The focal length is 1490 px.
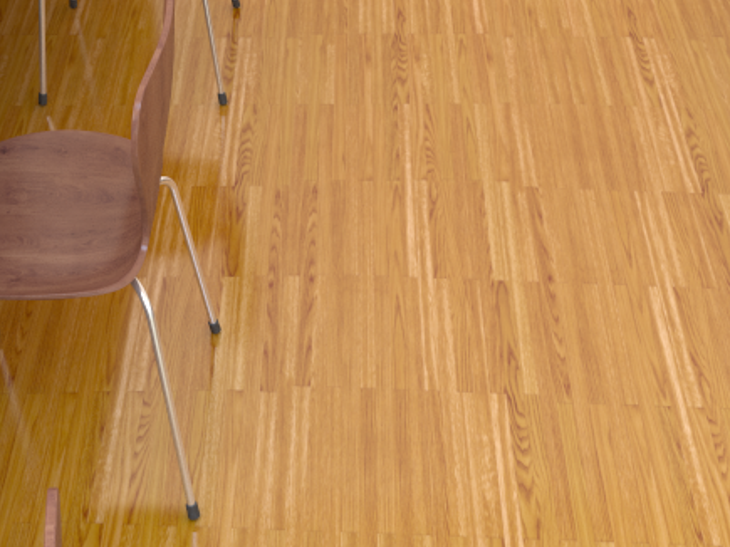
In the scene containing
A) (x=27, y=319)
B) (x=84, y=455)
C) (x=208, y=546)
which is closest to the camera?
(x=208, y=546)

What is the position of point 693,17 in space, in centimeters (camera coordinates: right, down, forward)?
(74, -58, 332)

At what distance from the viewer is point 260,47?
3.23 m

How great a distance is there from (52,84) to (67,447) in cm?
107

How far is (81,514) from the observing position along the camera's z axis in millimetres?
2181

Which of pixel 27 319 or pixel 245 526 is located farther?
pixel 27 319

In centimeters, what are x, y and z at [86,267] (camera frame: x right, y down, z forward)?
(-37, -1, 203)

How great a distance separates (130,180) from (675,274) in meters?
0.99

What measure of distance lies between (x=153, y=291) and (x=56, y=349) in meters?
0.20

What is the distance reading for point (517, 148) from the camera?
2.91 meters

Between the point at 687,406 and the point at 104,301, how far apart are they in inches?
39.0

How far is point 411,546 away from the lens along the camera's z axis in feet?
6.95

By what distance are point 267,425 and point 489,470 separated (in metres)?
0.35

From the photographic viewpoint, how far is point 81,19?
3328 mm

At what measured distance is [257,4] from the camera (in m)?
3.38

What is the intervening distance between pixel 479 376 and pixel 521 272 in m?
0.28

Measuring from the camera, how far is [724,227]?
2.70 m

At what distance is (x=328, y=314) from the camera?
99.3 inches

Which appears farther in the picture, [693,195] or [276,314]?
[693,195]

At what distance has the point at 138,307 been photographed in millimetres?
2543

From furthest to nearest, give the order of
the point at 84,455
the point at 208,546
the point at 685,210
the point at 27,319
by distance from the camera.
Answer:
the point at 685,210
the point at 27,319
the point at 84,455
the point at 208,546

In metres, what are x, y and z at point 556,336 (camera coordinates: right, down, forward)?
(0.32, 0.11, 2.47)
